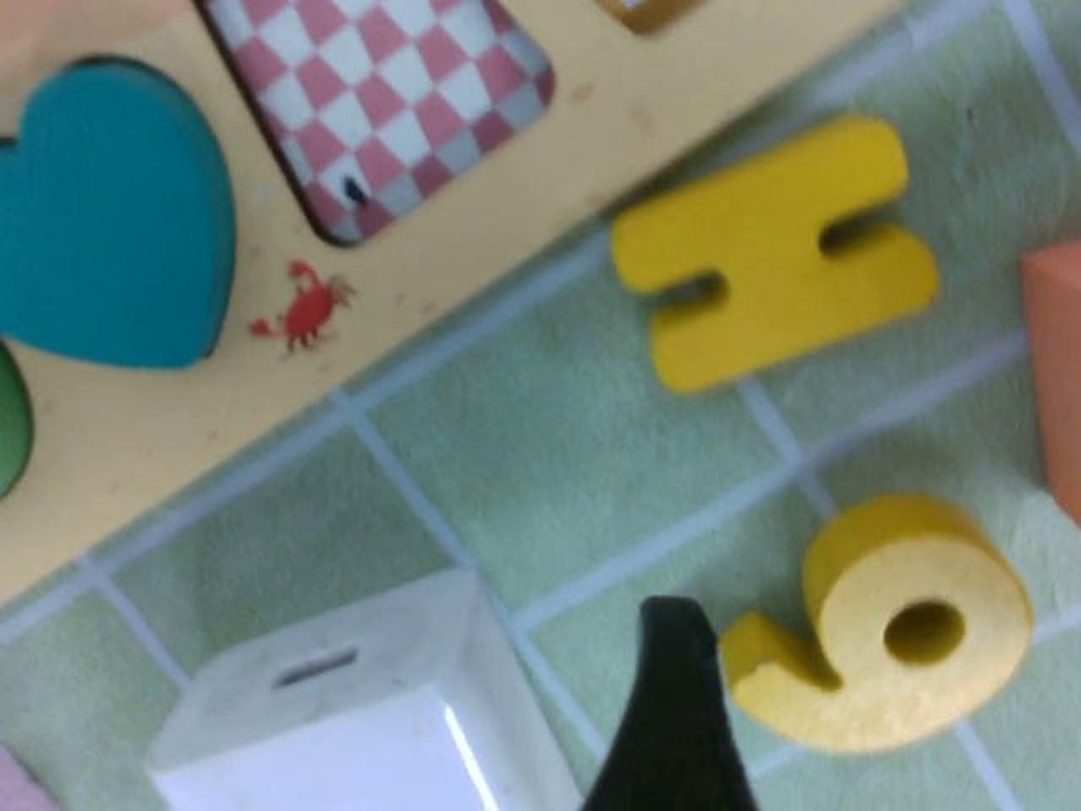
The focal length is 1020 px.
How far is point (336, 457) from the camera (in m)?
0.14
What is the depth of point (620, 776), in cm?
7.9
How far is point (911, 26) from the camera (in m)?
0.12
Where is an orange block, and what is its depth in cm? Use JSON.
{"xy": [1049, 271], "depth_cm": 11.9}
